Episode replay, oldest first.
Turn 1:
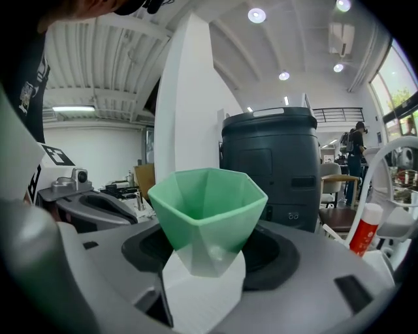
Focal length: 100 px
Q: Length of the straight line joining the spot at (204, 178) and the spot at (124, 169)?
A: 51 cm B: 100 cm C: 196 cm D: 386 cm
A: D
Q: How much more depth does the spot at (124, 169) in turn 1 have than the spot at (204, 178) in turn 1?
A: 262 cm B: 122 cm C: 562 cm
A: A
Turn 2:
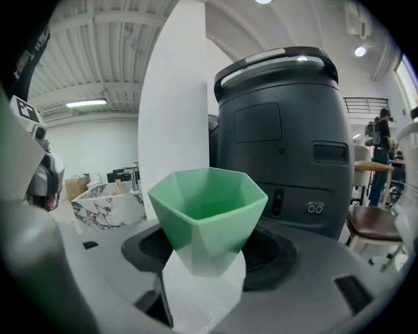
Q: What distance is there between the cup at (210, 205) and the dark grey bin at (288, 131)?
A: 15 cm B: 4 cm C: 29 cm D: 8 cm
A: C
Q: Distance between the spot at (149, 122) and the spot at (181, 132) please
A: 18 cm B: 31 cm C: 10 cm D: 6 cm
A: C
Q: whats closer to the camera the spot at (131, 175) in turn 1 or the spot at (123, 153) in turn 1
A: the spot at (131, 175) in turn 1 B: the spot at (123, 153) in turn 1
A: A
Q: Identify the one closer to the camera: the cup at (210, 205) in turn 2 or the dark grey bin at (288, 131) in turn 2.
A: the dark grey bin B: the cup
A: B
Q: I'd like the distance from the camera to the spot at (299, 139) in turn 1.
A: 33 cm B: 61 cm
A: A
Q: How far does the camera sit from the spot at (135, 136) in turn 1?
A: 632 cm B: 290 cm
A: B
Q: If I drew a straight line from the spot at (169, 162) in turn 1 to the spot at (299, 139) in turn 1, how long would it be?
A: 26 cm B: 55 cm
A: B
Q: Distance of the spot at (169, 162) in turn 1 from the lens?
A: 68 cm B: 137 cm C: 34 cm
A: C
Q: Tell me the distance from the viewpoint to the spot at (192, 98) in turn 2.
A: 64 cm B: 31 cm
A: B
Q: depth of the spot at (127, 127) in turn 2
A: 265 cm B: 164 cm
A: A
